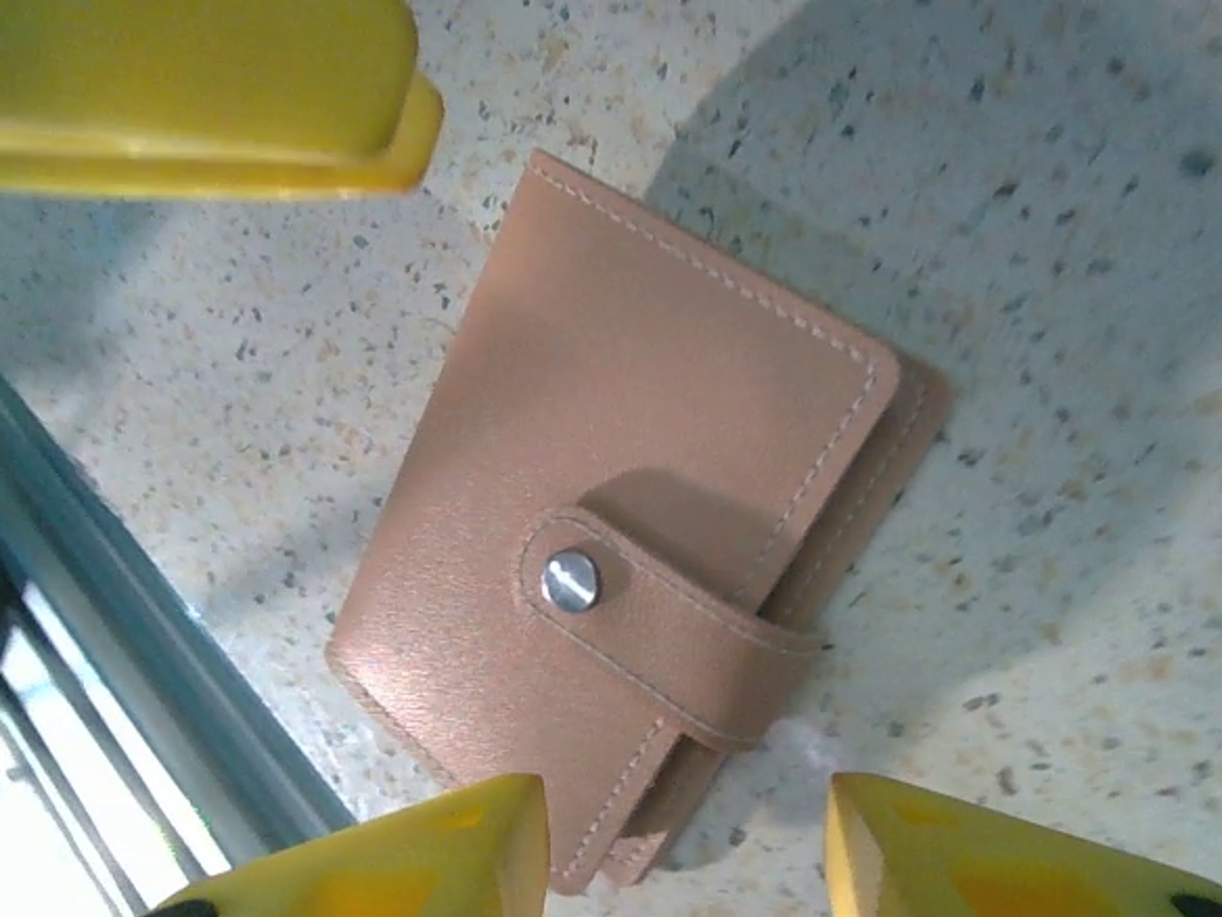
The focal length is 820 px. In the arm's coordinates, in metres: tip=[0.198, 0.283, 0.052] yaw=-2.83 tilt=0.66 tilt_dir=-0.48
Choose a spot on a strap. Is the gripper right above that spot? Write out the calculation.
Strap: at (670, 639)
Spot straight below the gripper: (815, 723)
Offset right in the image ≈ -0.014 m
Offset up in the image ≈ 0.016 m
Image right, in the arm's axes = (cos(yaw), sin(yaw)) = (cos(-2.83), sin(-2.83)) = (-0.952, -0.307)
Image up, in the arm's axes = (-sin(yaw), cos(yaw)) = (0.307, -0.952)
Move = offset right × image right + offset up × image up = -0.014 × (-0.952, -0.307) + 0.016 × (0.307, -0.952) = (0.018, -0.011) m
New position = tip + move = (0.198, 0.283) + (0.018, -0.011) = (0.216, 0.272) m
Length of the move = √(0.018² + (-0.011)²) = 0.021 m
Lined up (within 0.02 m)? 0.021 ≥ 0.02, so no
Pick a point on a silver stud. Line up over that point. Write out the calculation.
Silver stud: at (568, 580)
Spot straight below the gripper: (815, 723)
Offset right in the image ≈ -0.030 m
Offset up in the image ≈ 0.024 m
Image right, in the arm's axes = (cos(yaw), sin(yaw)) = (cos(-2.83), sin(-2.83)) = (-0.952, -0.307)
Image up, in the arm's axes = (-sin(yaw), cos(yaw)) = (0.307, -0.952)
Move = offset right × image right + offset up × image up = -0.030 × (-0.952, -0.307) + 0.024 × (0.307, -0.952) = (0.036, -0.014) m
New position = tip + move = (0.198, 0.283) + (0.036, -0.014) = (0.234, 0.269) m
Length of the move = √(0.036² + (-0.014)²) = 0.039 m
Lined up already (within 0.02 m)? 0.039 ≥ 0.02, so no
